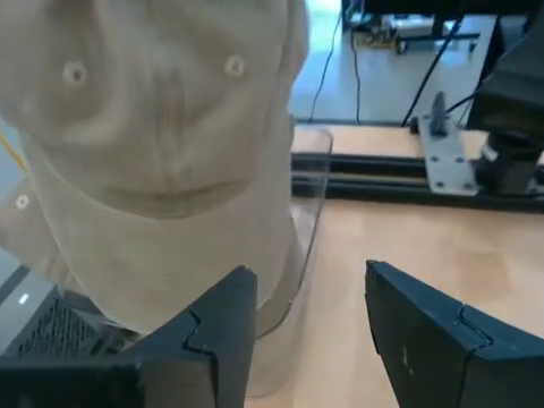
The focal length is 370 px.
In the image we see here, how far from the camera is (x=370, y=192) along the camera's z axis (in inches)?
17.24

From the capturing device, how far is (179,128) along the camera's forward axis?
15.1 cm

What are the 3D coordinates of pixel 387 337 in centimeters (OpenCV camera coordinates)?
(2.8, 3.3, 8.9)

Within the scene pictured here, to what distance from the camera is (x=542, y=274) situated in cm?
34.3

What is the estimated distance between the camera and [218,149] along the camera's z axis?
0.529 ft

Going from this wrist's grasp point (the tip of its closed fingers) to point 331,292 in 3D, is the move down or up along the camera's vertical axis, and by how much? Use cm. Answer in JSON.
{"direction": "down", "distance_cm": 6.5}

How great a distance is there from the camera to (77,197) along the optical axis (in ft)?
0.583

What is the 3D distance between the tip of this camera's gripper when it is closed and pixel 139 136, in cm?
8.9

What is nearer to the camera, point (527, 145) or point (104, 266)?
point (104, 266)

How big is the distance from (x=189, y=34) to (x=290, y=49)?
0.156 feet

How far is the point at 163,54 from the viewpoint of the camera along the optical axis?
0.136 meters

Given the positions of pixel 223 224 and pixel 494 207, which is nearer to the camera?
pixel 223 224

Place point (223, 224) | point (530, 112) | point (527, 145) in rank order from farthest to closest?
point (527, 145) > point (530, 112) > point (223, 224)

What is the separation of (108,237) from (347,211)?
0.301 m

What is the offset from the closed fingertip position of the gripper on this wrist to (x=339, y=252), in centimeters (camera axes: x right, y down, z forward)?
(6.1, 3.1, 27.8)

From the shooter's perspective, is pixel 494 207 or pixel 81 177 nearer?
pixel 81 177

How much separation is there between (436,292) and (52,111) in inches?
5.90

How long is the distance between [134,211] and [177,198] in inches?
0.90

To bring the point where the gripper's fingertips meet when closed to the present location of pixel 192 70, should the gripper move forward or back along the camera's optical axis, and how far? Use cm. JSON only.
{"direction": "forward", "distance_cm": 3.2}

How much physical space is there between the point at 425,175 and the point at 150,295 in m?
0.371

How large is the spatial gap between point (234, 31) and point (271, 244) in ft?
0.381

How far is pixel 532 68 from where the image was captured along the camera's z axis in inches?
13.29

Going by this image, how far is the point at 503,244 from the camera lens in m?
0.376

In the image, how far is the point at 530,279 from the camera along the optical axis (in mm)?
341

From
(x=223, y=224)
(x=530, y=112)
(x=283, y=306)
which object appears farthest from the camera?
(x=530, y=112)

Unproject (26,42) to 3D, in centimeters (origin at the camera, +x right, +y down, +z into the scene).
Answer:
(-8.8, -5.8, 13.1)

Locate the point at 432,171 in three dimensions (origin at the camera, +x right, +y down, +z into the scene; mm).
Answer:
(194, -39, 441)
